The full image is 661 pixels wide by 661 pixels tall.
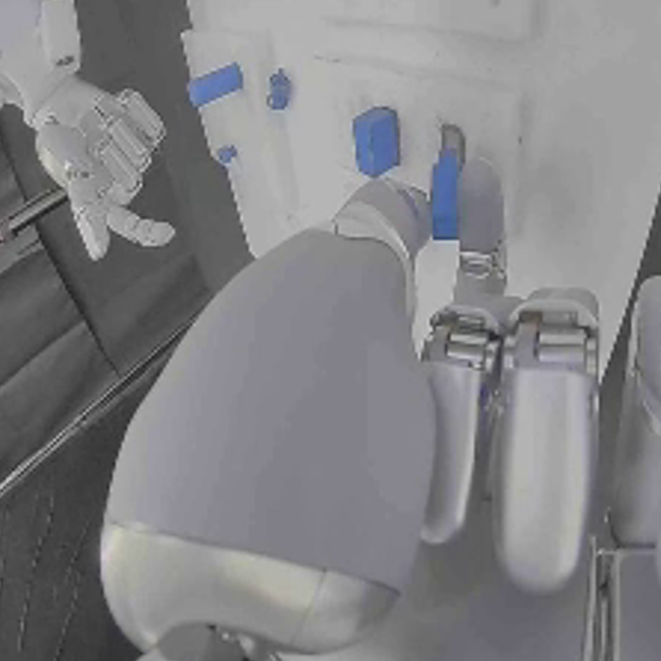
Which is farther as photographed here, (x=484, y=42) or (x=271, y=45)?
(x=271, y=45)

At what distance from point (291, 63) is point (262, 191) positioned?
0.103 metres

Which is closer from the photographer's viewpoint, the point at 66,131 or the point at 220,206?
the point at 66,131

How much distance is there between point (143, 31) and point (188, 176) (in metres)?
0.187

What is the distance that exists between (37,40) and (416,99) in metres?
0.349

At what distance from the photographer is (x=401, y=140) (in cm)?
16.6

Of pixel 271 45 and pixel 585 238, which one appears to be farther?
pixel 271 45

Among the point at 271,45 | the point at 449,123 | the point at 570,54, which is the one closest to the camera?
the point at 570,54

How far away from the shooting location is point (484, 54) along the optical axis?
12.0 centimetres

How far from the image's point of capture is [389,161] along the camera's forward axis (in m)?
0.168

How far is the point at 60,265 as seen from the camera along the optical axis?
1036 mm

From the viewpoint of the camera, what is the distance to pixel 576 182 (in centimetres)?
11.5

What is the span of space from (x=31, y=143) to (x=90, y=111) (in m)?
0.820

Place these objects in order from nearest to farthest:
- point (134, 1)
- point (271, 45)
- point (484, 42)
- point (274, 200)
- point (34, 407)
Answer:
1. point (484, 42)
2. point (271, 45)
3. point (274, 200)
4. point (134, 1)
5. point (34, 407)

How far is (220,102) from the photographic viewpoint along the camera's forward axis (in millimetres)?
307

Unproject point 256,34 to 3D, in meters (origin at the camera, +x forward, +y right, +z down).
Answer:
(0.230, -0.052, -0.150)

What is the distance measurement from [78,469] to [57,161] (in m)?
1.017

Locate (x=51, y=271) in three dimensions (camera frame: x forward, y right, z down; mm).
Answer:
(1024, -808, -109)

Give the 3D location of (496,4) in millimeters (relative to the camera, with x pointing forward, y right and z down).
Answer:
(101, 50, -81)

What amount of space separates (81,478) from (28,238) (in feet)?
1.802

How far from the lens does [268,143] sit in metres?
0.268

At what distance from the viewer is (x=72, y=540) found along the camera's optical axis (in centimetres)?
92.6

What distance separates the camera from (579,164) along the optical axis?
0.111 metres
